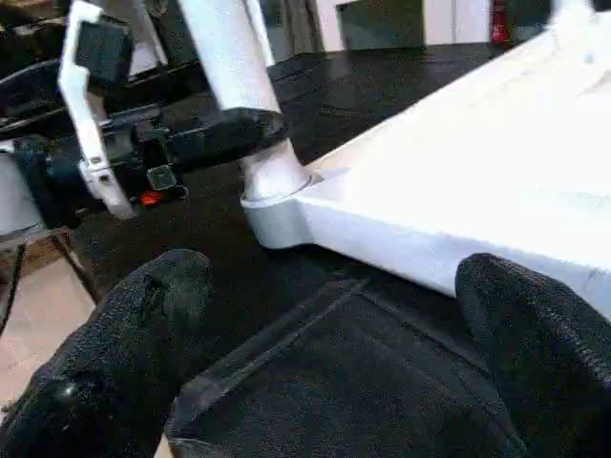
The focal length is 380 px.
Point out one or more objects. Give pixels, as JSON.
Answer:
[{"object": "corner socket", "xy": [278, 215]}]

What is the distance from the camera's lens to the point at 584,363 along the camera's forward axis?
55mm

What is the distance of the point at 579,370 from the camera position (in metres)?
0.055

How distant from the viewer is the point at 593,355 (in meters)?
0.055

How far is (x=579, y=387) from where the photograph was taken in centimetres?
5.6

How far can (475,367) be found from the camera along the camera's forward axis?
16.7cm
